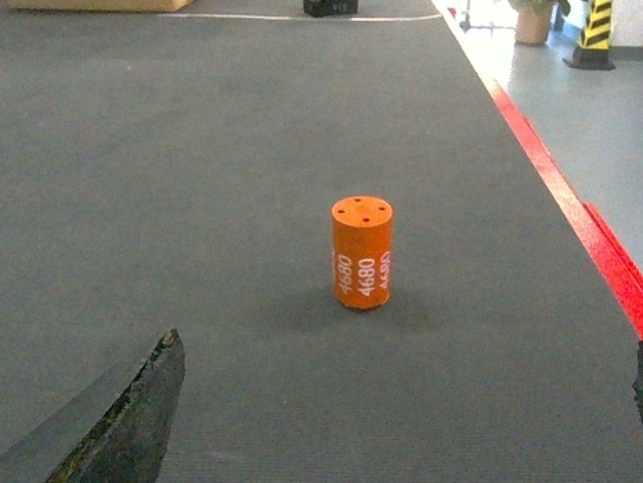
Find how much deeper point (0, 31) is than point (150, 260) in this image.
807mm
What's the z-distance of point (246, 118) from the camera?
816mm
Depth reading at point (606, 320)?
418mm
